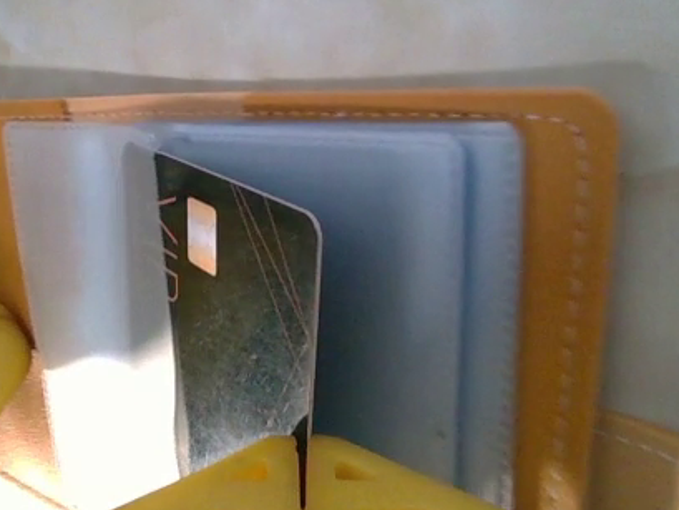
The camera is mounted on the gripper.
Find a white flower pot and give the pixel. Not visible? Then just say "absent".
absent

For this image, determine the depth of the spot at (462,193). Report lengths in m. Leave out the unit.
0.086

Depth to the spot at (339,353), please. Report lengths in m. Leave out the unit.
0.104

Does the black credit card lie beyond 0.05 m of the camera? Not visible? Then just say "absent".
yes

